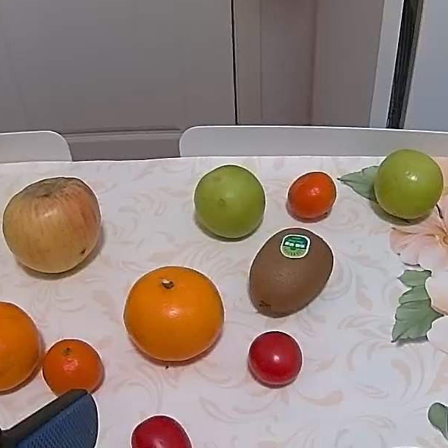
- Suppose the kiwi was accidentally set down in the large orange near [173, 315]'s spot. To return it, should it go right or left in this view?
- Right
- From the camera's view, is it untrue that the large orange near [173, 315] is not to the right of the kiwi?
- No
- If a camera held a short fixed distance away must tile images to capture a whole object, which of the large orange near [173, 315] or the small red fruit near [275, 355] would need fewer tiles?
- The small red fruit
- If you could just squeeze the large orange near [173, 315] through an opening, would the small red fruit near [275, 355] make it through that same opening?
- Yes
